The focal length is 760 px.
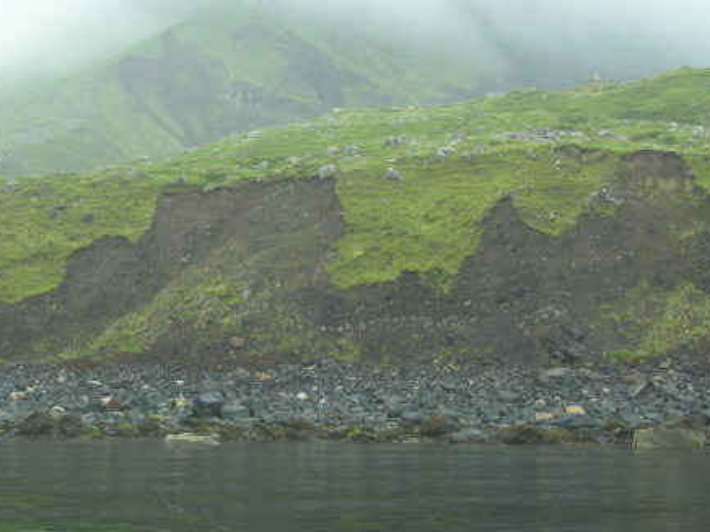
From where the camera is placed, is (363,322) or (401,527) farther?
(363,322)

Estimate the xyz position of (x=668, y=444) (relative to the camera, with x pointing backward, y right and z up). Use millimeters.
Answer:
(-41590, 16601, -9537)

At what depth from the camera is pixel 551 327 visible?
2725 inches

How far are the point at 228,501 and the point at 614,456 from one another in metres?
22.3

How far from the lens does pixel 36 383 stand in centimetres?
6317

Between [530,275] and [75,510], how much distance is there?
5997 cm

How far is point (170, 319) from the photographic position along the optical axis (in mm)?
73863

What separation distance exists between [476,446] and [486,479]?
1404 cm

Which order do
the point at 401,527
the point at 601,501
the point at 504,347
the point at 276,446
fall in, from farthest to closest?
the point at 504,347 → the point at 276,446 → the point at 601,501 → the point at 401,527

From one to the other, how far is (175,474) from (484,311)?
158ft

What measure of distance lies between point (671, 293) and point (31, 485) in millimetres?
63202

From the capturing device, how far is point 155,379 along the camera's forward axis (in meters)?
63.7

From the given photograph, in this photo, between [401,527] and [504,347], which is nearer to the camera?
[401,527]

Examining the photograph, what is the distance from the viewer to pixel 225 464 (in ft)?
104

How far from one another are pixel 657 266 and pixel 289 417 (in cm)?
4425

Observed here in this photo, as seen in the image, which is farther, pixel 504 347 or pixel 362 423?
pixel 504 347

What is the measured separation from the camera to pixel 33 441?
4061 centimetres

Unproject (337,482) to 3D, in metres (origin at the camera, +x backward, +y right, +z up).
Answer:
(-26.13, -0.60, -7.47)

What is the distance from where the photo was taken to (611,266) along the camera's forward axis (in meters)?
75.2

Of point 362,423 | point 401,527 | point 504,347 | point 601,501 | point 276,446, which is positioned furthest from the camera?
point 504,347

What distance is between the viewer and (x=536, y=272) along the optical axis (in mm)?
74617

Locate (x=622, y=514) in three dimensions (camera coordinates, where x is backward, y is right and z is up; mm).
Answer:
(-20219, 6927, -6476)

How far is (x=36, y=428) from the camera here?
44.3 meters
